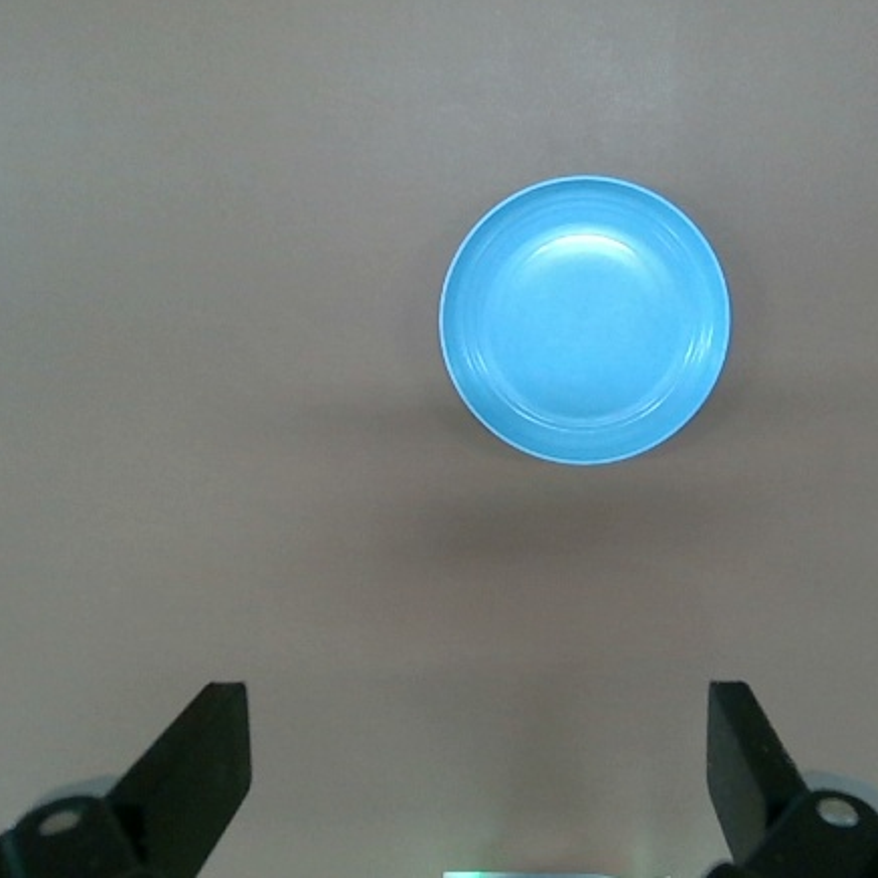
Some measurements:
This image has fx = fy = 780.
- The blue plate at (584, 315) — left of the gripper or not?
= No.
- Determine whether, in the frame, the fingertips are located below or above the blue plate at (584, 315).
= Below.
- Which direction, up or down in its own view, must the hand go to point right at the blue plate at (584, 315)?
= up
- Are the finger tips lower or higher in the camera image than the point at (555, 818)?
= Higher.
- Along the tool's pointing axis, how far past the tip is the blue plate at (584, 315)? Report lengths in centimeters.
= 39.5
